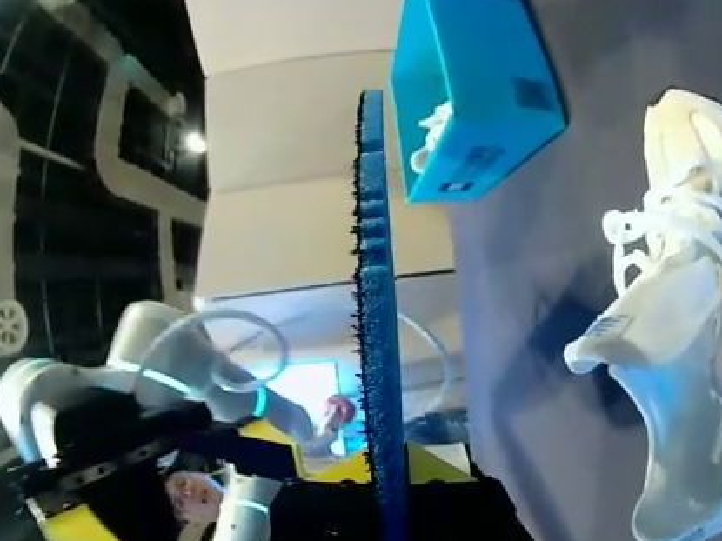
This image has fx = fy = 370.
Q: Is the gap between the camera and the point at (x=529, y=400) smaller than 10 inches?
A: No
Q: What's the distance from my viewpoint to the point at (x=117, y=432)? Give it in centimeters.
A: Roughly 15.6 centimeters from the viewpoint.
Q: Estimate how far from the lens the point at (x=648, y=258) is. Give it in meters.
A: About 0.162 meters from the camera.
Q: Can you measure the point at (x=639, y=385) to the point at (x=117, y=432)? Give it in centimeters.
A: They're about 30.2 centimeters apart.
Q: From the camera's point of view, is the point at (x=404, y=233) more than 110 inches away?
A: No
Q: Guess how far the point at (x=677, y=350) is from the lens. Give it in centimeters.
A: The camera is 9.7 centimeters from the point at (x=677, y=350).
